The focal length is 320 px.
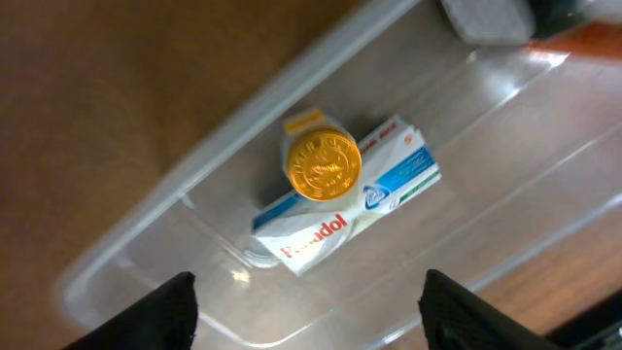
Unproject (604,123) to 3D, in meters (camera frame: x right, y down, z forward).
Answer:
(0.223, -0.039, 0.238)

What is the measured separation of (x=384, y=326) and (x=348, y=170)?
0.703 feet

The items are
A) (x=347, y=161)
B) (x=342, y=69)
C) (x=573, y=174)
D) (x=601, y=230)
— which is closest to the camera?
(x=347, y=161)

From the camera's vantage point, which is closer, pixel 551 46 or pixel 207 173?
pixel 551 46

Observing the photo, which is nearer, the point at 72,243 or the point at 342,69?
the point at 342,69

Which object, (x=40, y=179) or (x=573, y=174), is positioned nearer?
(x=40, y=179)

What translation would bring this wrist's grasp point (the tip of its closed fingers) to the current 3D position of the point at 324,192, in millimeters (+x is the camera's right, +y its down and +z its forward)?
(7, -25, 76)

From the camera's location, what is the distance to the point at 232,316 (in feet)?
0.930

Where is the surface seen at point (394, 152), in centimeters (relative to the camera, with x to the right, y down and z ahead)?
(5.0, -1.4, 19.1)

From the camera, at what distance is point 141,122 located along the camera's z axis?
0.202 meters

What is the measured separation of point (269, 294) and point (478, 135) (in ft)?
0.699

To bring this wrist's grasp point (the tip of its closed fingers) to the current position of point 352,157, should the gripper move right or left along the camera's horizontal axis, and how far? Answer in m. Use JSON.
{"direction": "right", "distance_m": 0.022}

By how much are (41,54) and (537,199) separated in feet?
1.205

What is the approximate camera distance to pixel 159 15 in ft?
0.582

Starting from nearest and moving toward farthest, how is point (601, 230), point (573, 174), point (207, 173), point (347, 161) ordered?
point (347, 161) → point (207, 173) → point (573, 174) → point (601, 230)

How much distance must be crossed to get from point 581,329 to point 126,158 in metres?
0.473

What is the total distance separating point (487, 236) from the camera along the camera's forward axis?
0.903ft

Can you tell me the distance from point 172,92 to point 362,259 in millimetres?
193

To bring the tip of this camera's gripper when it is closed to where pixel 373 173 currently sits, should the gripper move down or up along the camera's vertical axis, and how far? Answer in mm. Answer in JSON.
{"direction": "up", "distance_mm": 35}

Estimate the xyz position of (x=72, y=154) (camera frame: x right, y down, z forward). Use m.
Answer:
(-0.158, -0.014, 0.206)

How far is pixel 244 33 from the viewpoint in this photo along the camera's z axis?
0.186 meters

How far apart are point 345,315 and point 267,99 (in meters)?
0.213

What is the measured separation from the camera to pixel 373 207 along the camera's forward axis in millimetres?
202

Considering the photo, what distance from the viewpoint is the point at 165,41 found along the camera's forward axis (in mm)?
184

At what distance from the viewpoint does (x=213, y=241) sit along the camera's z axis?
0.247 m

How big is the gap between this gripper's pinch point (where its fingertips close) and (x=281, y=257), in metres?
0.123

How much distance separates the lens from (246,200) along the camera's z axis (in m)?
0.234
